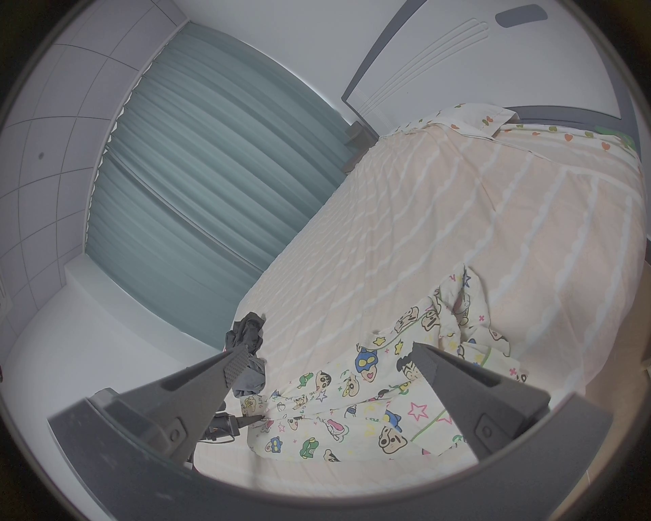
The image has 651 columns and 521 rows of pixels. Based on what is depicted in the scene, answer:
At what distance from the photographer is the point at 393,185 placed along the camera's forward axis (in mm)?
497

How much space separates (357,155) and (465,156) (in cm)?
132.1

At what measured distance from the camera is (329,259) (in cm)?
66.1

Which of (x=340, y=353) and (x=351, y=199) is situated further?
(x=351, y=199)

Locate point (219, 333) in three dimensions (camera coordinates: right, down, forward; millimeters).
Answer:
(-1473, 1006, 2132)

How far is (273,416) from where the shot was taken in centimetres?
31.4

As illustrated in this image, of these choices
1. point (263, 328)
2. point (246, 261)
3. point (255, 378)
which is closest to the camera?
point (255, 378)

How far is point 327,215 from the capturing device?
107.2cm

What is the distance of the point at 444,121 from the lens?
1.120 ft

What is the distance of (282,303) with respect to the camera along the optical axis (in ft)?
2.566

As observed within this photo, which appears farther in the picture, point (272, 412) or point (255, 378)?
point (255, 378)

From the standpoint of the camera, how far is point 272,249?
179.9 centimetres

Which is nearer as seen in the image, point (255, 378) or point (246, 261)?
point (255, 378)

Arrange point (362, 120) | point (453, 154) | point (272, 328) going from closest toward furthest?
point (453, 154), point (272, 328), point (362, 120)

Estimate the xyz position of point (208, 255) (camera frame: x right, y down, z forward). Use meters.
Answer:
(-1.245, -0.063, 1.678)

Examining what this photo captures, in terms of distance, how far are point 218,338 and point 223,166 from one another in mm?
2219

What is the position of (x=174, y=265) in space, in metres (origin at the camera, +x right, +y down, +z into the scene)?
(-1.735, 0.045, 1.652)

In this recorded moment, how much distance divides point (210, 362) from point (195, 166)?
6.311 ft

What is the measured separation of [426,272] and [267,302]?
881 mm

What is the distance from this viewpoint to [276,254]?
1.828 meters

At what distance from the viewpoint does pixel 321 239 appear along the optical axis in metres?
0.881

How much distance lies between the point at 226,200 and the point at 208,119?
0.798 metres

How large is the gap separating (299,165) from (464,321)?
166.6 cm
